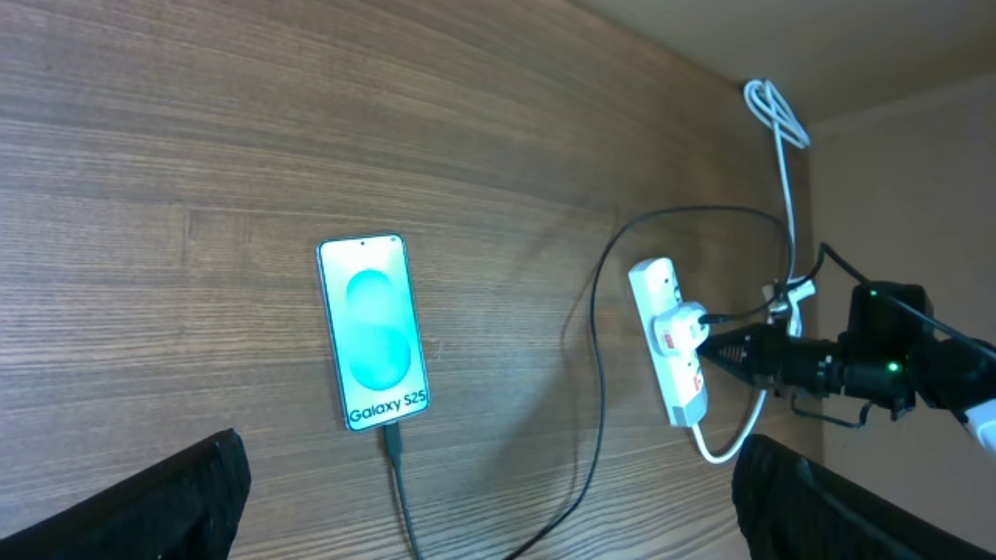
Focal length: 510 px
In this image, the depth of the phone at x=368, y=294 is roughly 385 mm.
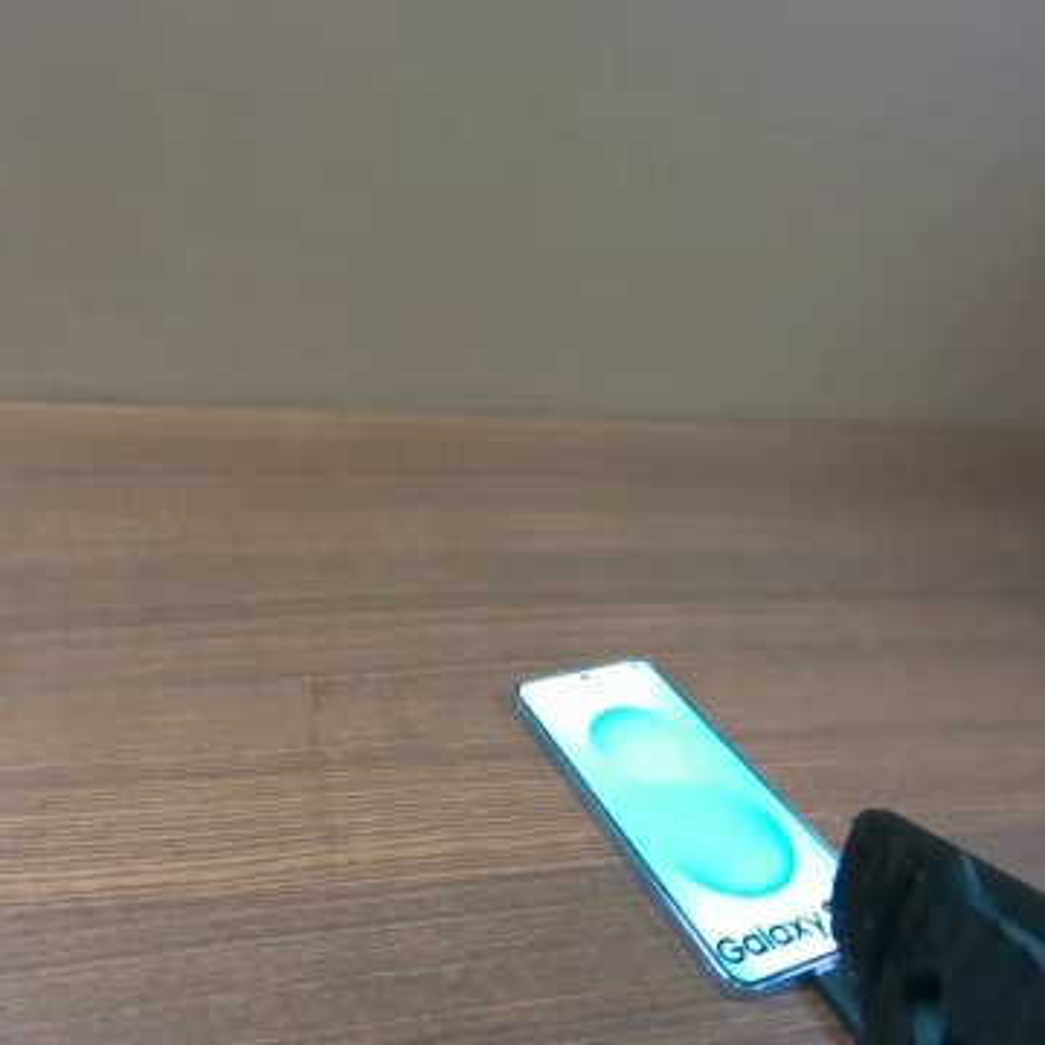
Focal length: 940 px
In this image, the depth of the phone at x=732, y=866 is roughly 315 mm.
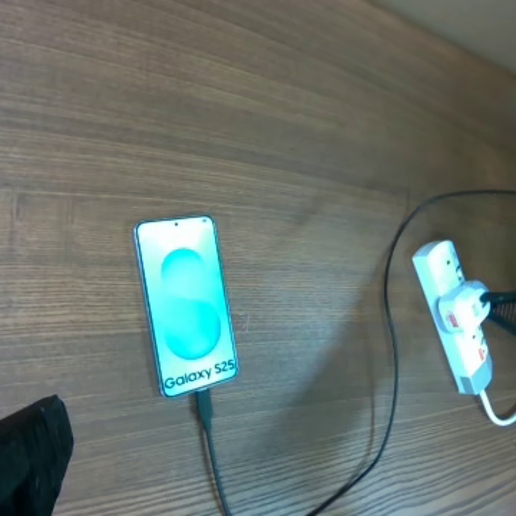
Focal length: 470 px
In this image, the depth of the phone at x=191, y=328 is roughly 387 mm.
